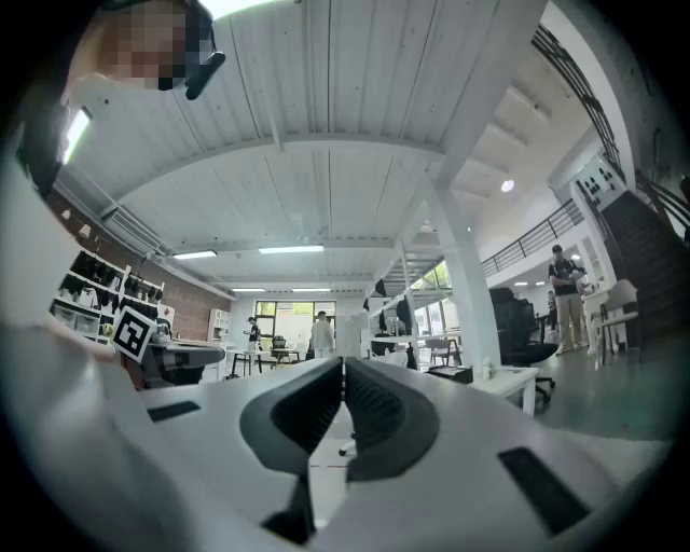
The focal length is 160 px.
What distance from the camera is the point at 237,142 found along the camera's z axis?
122.2cm

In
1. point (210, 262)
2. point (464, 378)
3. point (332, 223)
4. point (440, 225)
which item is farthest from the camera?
point (210, 262)

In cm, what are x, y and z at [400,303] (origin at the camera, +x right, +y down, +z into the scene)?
(47.0, 23.6, 138.7)

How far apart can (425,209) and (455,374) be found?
2038 mm

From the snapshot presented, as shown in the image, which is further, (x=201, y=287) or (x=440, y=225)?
(x=201, y=287)

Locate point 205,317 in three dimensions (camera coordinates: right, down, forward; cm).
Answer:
(-469.9, 133.9, 422.7)

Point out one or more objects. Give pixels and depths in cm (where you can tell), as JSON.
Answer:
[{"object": "desk", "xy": [508, 375]}, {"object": "box", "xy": [447, 373], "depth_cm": 71.8}]

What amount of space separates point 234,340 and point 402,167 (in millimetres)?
6337

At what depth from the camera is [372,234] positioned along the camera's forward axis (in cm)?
303.2

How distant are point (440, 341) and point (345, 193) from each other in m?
2.441

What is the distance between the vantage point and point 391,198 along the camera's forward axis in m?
2.196

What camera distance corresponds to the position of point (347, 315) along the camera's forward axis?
557.5 centimetres

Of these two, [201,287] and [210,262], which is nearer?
[210,262]

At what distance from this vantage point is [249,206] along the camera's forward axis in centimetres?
214.5

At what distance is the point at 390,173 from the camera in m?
1.791

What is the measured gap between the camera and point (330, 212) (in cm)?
244.8

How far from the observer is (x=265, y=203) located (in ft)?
7.009

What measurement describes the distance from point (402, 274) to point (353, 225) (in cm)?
125.1
